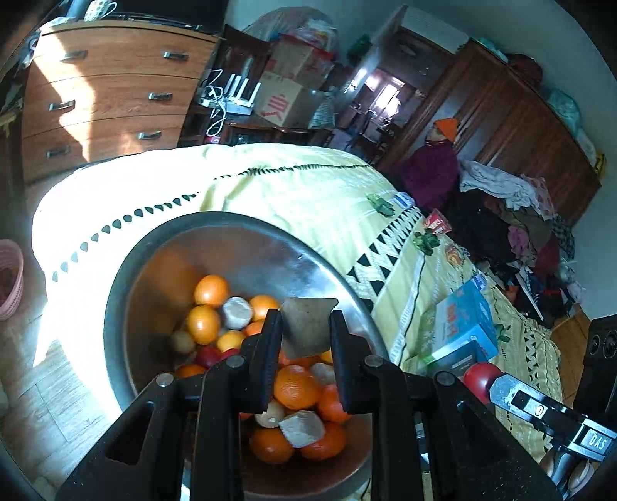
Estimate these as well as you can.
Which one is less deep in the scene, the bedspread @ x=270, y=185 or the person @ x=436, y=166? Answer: The bedspread.
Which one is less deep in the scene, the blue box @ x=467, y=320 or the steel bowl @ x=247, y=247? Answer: The steel bowl.
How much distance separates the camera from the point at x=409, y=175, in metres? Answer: 1.487m.
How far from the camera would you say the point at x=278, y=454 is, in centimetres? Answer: 13.9cm.
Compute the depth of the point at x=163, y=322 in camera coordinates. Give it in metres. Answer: 0.170m.
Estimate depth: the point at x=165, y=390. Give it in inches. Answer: 2.4in.
